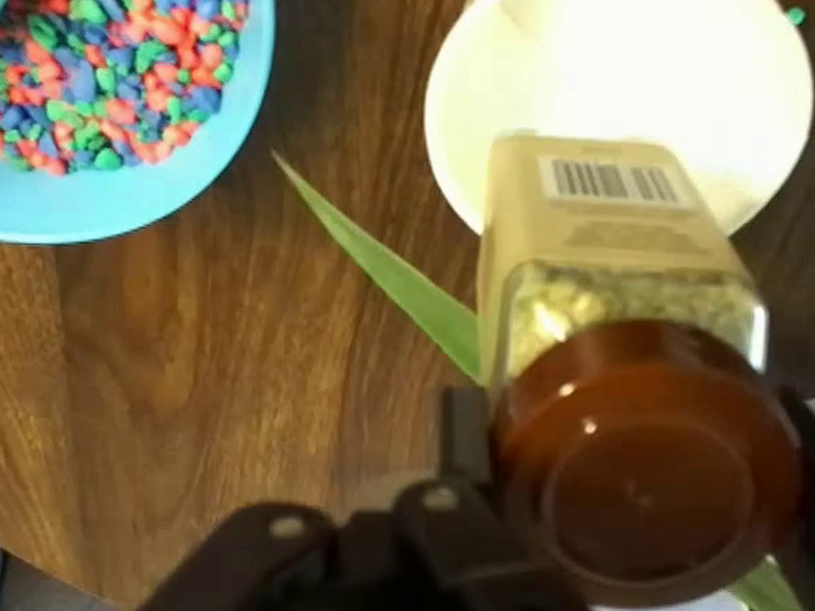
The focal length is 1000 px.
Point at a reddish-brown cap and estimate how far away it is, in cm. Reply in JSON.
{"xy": [646, 447], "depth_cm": 13.5}
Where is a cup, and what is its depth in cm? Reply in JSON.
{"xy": [622, 38], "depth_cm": 21.2}
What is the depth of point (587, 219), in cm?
16.7
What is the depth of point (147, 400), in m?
0.470
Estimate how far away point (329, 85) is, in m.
0.357
